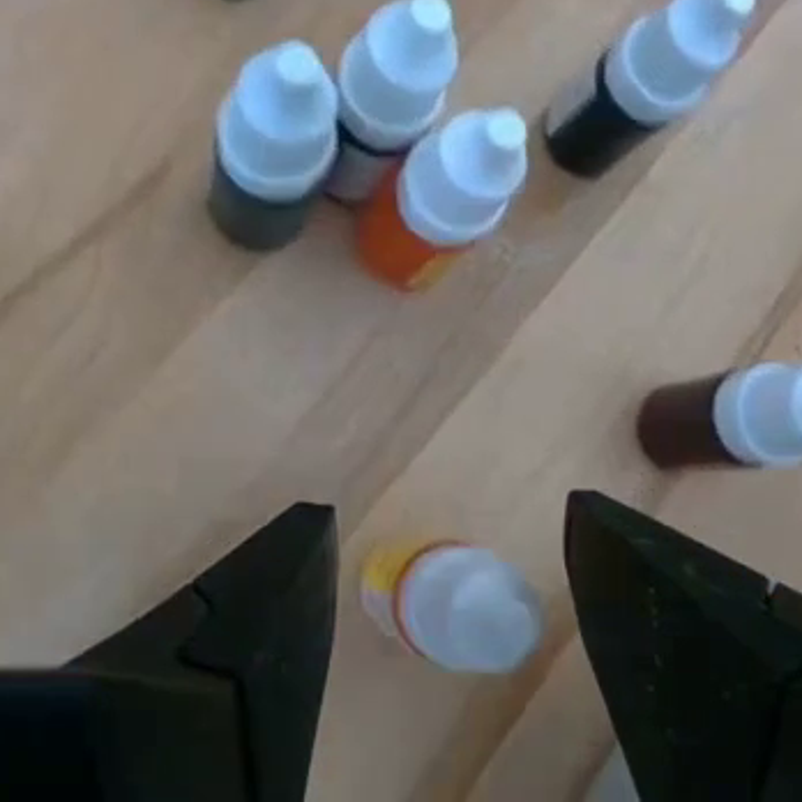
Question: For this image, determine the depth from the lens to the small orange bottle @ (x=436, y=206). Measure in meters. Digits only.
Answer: 0.117

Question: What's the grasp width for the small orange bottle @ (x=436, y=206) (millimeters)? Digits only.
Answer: 17

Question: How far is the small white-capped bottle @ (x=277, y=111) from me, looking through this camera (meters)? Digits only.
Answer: 0.103

